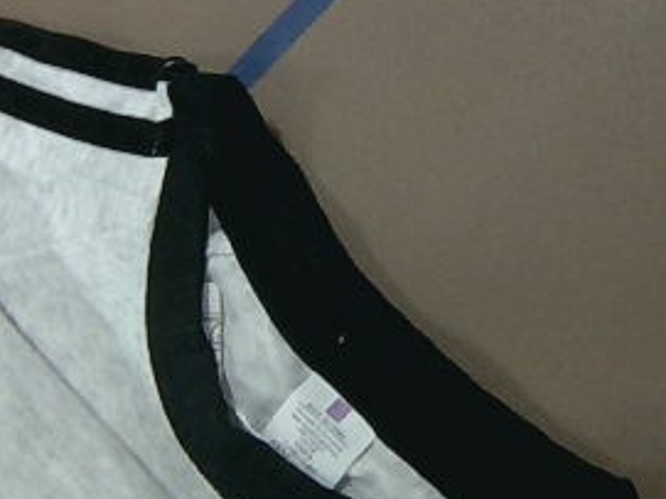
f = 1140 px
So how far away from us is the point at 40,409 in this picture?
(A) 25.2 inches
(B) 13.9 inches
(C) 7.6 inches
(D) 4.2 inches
(B) 13.9 inches
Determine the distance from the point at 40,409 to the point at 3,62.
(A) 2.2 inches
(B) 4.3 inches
(B) 4.3 inches
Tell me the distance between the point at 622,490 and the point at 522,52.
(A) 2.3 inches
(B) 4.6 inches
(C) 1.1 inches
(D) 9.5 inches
(B) 4.6 inches
